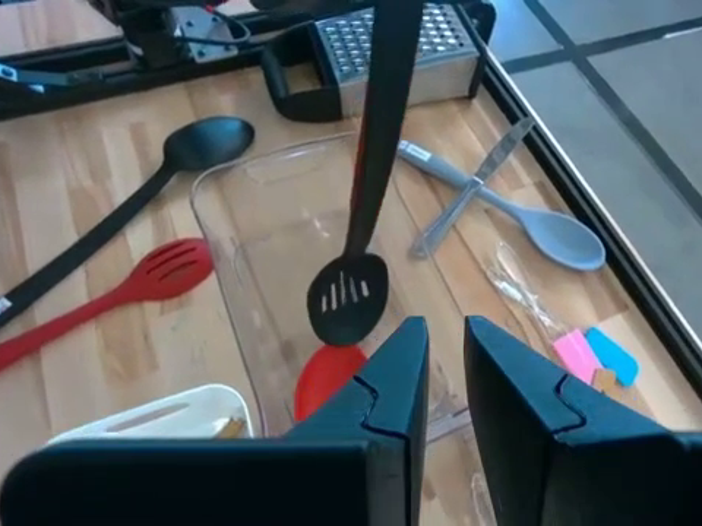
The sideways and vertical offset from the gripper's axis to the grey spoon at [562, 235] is 151 mm to the right and 99 mm down.
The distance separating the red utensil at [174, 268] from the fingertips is 404 mm.
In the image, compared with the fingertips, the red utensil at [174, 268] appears higher.
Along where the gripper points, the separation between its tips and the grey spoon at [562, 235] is 387 mm.
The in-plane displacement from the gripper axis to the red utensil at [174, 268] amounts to 229 mm to the left and 107 mm down.
